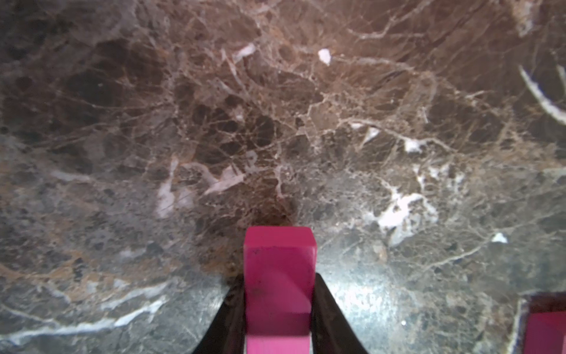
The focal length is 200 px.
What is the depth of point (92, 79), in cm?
8.6
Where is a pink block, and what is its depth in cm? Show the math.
Location: (280, 248)
Opposite edges: (245, 290), (312, 290)
Span in the image = 312 - 245 = 67 px
Actual span ~ 2.7 cm
Depth = focal length * actual span / span in the image = 200 * 2.7 / 67 = 8.1 cm
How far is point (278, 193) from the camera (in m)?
0.098
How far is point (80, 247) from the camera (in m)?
0.092
